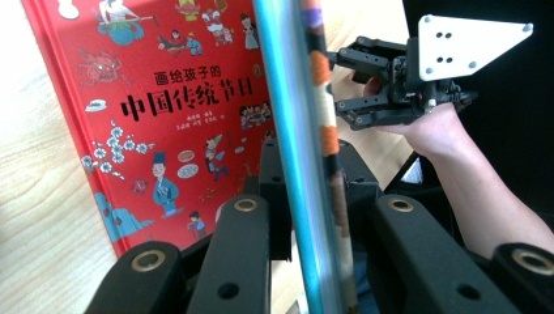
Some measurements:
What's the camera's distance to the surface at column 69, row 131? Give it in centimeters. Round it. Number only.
18

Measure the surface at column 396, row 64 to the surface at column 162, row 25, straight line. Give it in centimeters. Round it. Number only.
21

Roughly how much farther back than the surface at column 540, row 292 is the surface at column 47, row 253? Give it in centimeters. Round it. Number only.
13

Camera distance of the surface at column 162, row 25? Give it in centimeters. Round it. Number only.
21

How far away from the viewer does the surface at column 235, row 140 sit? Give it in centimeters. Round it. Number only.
25

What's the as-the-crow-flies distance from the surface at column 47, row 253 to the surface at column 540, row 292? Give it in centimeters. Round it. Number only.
24

